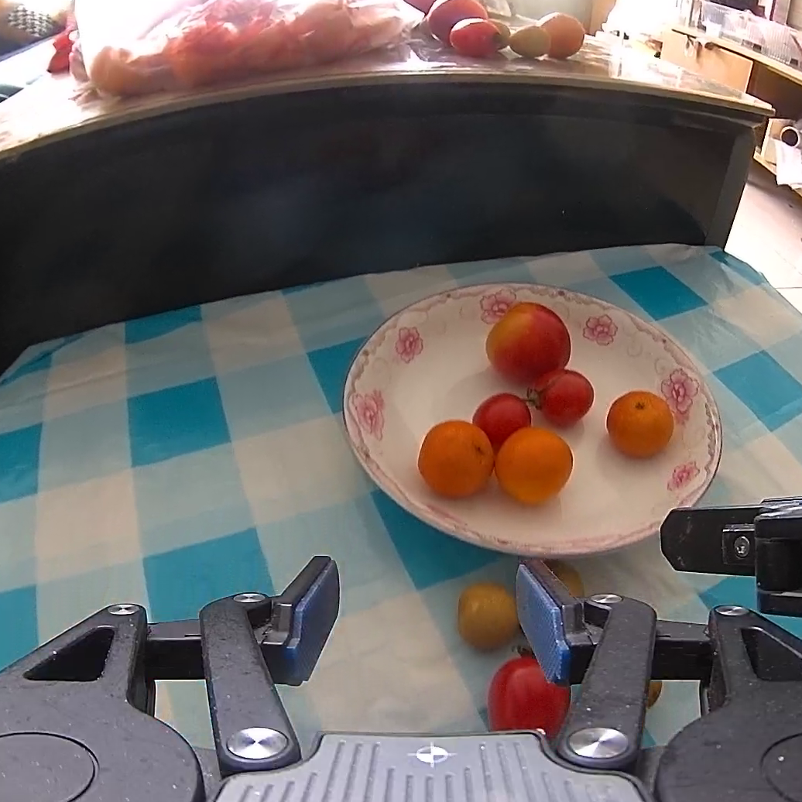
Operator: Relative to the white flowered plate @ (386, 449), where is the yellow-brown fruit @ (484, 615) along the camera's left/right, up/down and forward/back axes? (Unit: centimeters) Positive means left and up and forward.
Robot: -4.1, -6.1, -5.5
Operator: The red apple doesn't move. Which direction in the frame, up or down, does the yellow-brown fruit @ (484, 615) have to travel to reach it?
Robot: up
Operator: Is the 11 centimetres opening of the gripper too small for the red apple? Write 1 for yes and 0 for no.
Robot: 0
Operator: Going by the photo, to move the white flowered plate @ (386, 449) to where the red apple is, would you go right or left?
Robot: right
